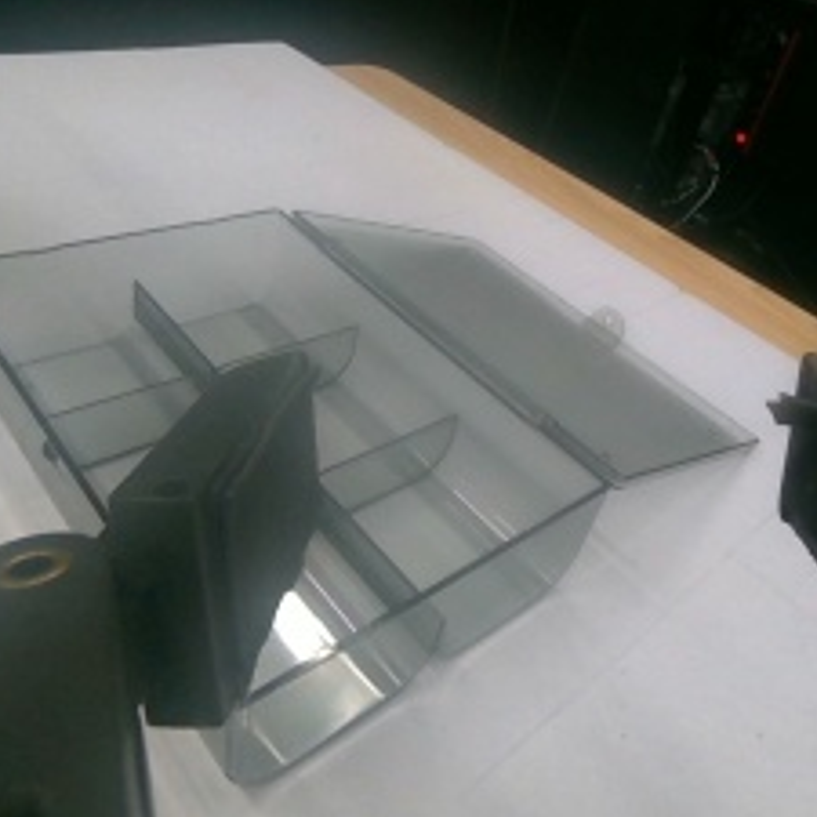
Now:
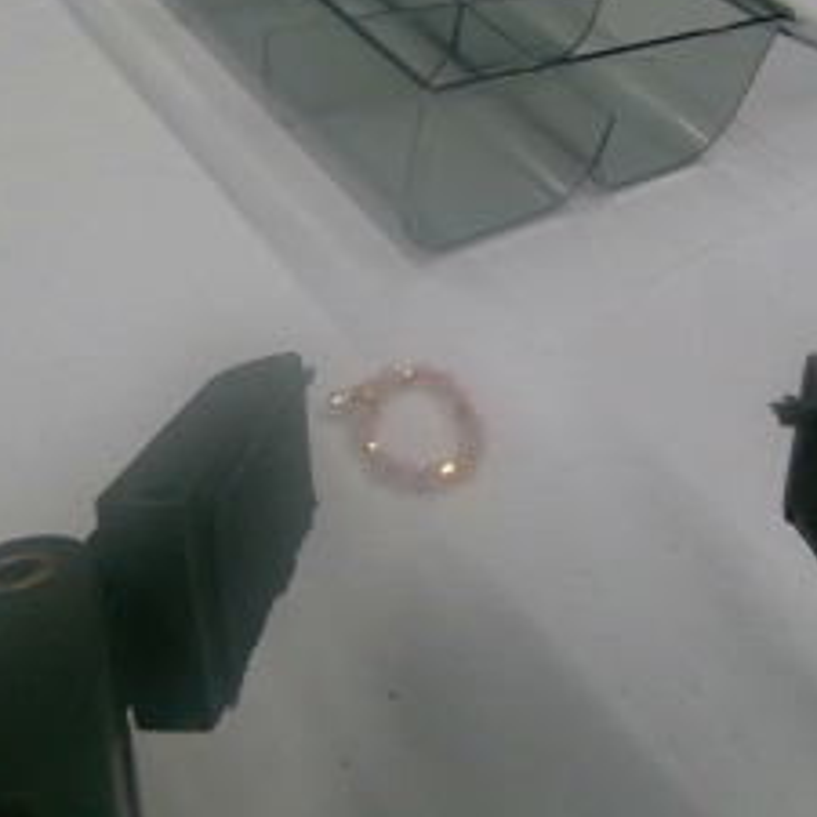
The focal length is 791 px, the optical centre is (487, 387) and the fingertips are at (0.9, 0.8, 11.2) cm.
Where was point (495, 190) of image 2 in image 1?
[330, 705]
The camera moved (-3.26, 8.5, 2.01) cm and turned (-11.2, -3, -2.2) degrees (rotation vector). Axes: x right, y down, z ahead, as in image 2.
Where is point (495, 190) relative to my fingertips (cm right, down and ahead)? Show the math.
Same point in image 1: (330, 705)
Lens distortion: small
Without the rotation = (330, 705) rotated by (11.2, 3, 2.2) degrees = (372, 530)
Shift in y = 530 − 190 = 340 px
Pixels from centre = 530 − 387 = 143 px
Depth = (focal length × move down − pixels from centre × move ahead) / shift = (791 × 8.5 − 143 × 2.01) / 340 = (6723.5 − 287.43) / 340 = 6436.07 / 340 = 18.9 cm
Right of the camera = (x − centre x) × depth / focal length = (495 − 487) × 18.9 / 791 = 0.2 cm
Down from the camera = (y − centre y) × depth / focal length = (190 − 387) × 18.9 / 791 = -4.7 cm
Offset = (right, down, depth) − fingertips = (0.2, -4.7, 18.9) − (0.9, 0.8, 11.2) = (-0.7, -5.5, 7.7) cm
Is that point where the fingertips would close? no
